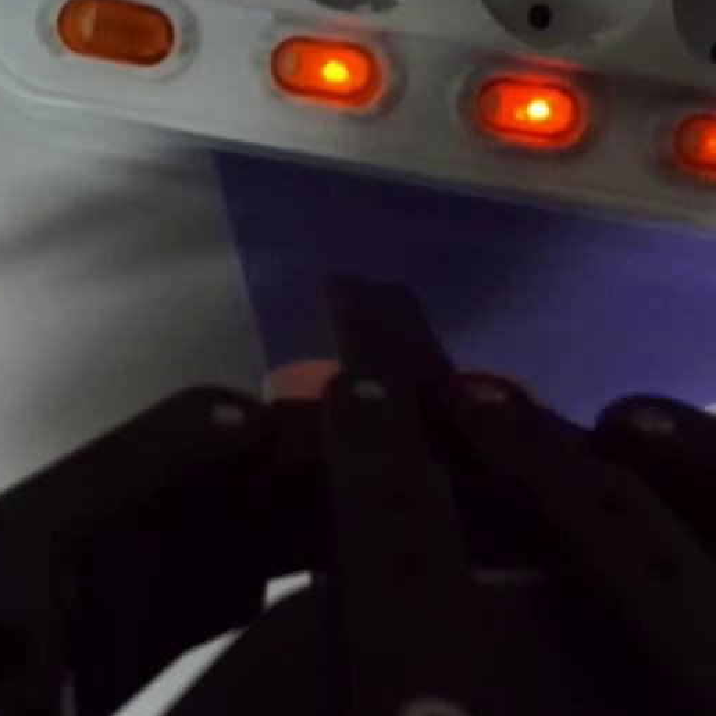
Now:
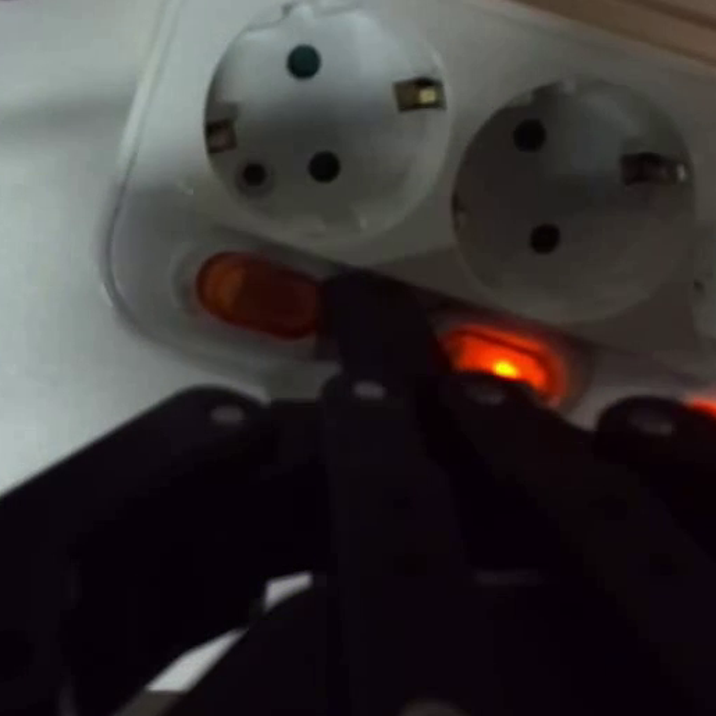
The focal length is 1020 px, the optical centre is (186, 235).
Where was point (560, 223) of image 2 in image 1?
out of view
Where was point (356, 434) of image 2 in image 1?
on the gripper
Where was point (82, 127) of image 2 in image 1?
out of view
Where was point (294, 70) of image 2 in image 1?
out of view
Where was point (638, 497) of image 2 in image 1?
on the gripper
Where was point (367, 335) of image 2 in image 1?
on the gripper
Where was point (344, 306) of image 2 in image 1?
on the gripper
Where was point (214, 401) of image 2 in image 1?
on the gripper
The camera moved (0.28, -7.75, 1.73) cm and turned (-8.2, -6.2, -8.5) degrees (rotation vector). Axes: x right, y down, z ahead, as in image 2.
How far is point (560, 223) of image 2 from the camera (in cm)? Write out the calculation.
Match in image 1: out of view, so can't triangulate
Depth ≈ 18.3 cm
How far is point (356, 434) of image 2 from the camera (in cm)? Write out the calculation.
Match in image 1: it moves with the camera, so can't triangulate
Depth ≈ 11.5 cm
